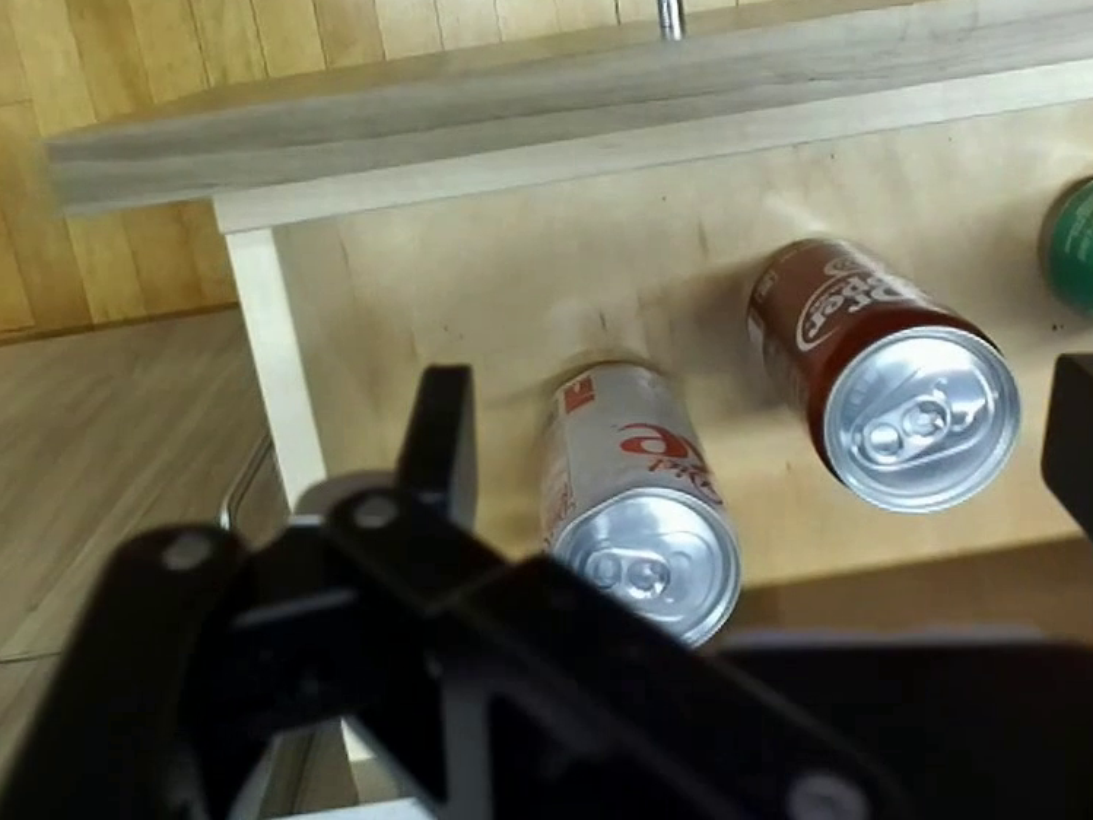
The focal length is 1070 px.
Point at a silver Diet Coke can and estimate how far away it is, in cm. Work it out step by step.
Location: (632, 511)
Edge pixels: (546, 545), (711, 478)
Size in pixels = sqrt((711 - 546)**2 + (545 - 478)**2) = 178 px
Real size ~ 4.9 cm
Depth = focal length * real size / size in pixels = 1070 * 4.9 / 178 = 29.5 cm
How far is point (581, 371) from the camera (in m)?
0.389
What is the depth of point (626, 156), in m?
0.262
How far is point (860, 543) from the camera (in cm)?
41.1
